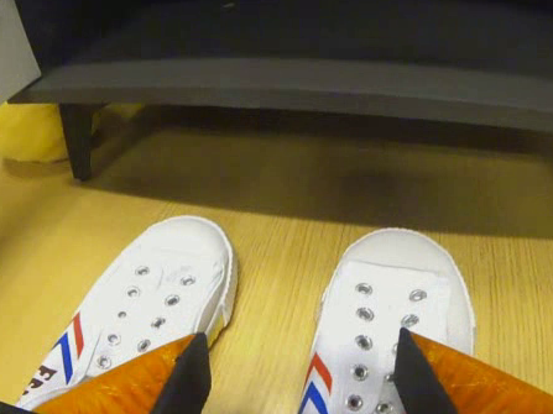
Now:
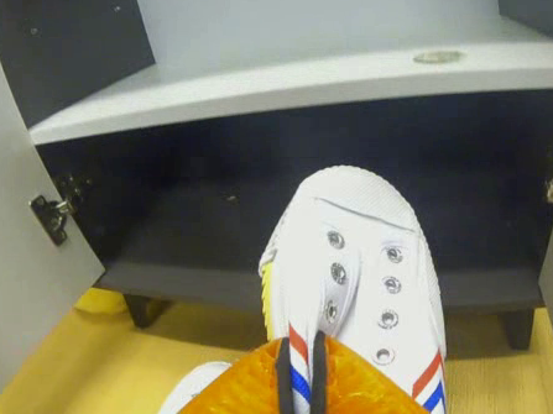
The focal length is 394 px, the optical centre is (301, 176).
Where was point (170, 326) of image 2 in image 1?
[119, 176]
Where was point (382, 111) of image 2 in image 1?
out of view
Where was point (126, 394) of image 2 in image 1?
[44, 274]
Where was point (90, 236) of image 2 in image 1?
[32, 28]
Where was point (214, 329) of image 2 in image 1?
[180, 181]
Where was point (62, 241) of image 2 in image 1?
out of view
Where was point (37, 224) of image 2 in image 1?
out of view
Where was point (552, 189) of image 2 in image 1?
out of view
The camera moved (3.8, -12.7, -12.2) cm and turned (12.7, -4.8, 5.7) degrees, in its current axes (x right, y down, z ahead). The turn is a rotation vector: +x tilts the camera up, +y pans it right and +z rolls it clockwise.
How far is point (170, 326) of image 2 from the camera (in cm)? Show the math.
Same point in image 1: (119, 176)
Lens distortion: too large to triangulate
Depth by eye ≈ 44.6 cm
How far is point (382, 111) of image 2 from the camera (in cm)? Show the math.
Same point in image 1: out of view, so can't triangulate
Depth by eye ≈ 47.4 cm
